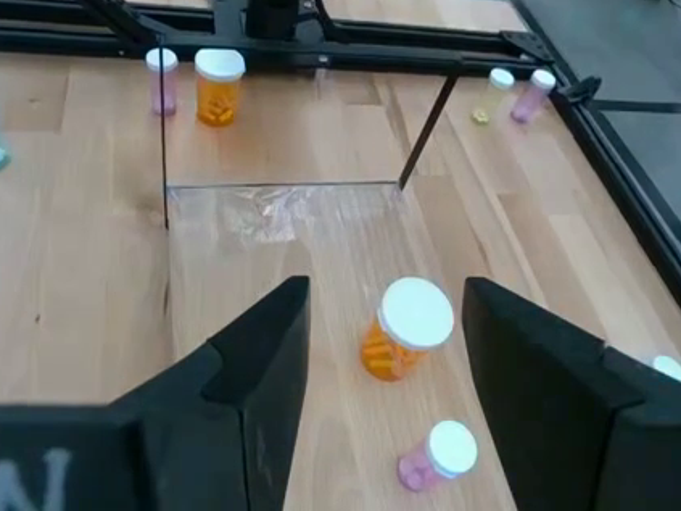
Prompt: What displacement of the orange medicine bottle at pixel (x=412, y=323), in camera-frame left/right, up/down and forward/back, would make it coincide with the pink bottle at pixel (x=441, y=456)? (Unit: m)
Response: 0.010 right, 0.061 down and 0.038 back

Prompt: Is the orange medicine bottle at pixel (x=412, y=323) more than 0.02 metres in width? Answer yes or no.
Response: yes

